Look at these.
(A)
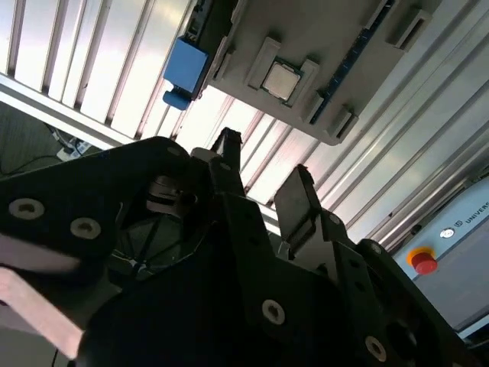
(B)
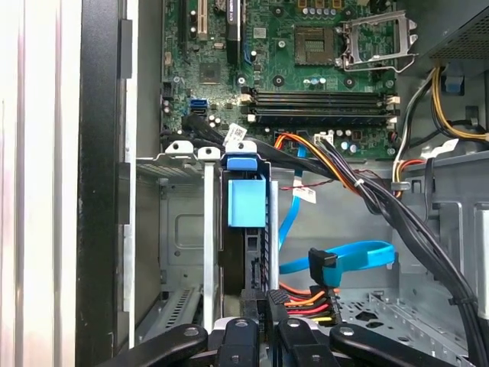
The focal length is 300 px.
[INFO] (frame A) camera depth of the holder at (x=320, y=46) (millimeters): 315
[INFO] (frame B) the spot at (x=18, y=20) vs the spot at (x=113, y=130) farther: spot at (x=18, y=20)
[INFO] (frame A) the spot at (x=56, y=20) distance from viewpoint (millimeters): 323
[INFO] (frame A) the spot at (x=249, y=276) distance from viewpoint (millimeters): 70
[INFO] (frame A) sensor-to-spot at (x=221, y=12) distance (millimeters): 175
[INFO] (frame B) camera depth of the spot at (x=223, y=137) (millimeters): 244
